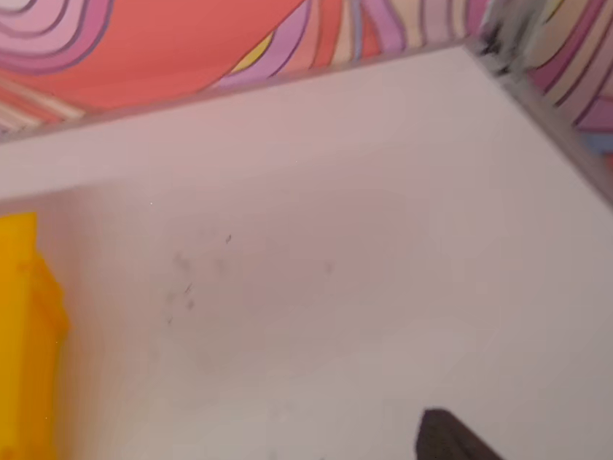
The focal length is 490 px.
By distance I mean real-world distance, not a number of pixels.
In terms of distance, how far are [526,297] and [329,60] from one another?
0.27m

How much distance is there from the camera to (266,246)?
1.179 feet

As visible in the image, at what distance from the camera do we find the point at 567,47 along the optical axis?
491 mm

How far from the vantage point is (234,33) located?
437 millimetres

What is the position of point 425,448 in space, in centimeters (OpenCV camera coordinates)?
(2.0, 3.8, 10.6)

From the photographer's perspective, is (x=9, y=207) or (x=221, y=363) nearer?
(x=221, y=363)

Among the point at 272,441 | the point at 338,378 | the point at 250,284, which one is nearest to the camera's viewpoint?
the point at 272,441

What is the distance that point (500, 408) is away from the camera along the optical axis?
0.32 m

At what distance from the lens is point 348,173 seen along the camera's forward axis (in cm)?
40.2

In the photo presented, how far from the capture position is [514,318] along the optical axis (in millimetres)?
350

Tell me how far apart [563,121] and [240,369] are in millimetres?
379

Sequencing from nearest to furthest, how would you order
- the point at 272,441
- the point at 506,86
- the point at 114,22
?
the point at 272,441
the point at 114,22
the point at 506,86

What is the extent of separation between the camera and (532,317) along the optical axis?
1.154 ft

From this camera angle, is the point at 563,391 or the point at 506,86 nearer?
the point at 563,391

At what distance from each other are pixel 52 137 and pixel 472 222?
13.60 inches

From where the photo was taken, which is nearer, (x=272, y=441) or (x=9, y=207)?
(x=272, y=441)

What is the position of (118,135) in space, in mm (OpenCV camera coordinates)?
(-167, -77, 404)

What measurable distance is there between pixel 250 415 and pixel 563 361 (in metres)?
0.18

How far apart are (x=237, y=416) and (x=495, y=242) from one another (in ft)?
0.68

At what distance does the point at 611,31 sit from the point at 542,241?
7.55 inches

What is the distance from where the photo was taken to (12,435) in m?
0.20

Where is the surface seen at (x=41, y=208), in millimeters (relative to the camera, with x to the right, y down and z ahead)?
(-211, -14, 357)

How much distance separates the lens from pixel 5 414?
0.21 metres
